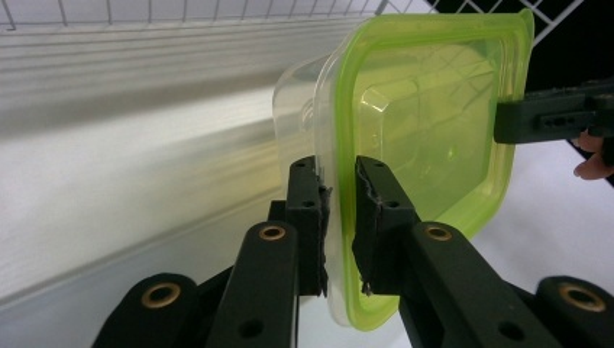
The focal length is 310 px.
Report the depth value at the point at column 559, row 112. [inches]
Depth: 6.4 inches.

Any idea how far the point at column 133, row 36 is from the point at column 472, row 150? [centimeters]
Somewhere around 23.7 centimeters.

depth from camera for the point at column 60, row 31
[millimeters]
Roughly 194 millimeters from the viewpoint.

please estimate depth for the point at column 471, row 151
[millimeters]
Approximately 199 millimeters.

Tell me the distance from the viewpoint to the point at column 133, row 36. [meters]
The depth is 0.213 meters.

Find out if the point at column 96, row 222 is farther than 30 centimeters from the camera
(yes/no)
No

